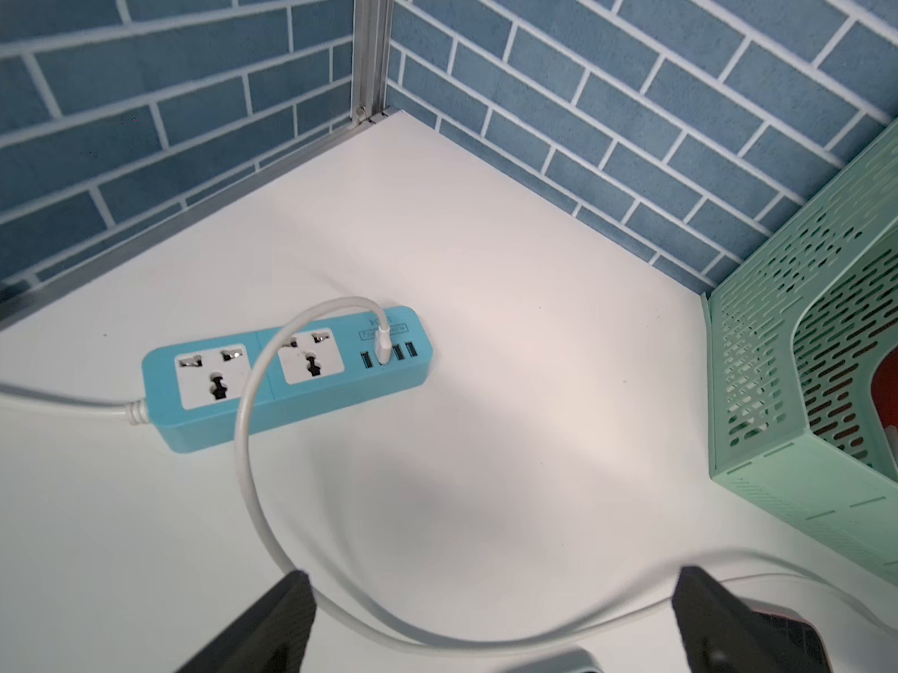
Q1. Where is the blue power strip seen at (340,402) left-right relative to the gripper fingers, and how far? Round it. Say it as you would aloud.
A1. Left ten centimetres

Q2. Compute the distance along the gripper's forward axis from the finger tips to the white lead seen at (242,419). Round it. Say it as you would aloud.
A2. Eight centimetres

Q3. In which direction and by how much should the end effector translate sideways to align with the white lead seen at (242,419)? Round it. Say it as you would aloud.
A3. Left eleven centimetres

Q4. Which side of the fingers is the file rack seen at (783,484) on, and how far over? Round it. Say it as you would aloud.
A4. Right twenty-three centimetres

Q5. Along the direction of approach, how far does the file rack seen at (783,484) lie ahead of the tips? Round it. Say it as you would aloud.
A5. Sixteen centimetres

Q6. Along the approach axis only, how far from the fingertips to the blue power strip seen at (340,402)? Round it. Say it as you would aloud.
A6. Fourteen centimetres

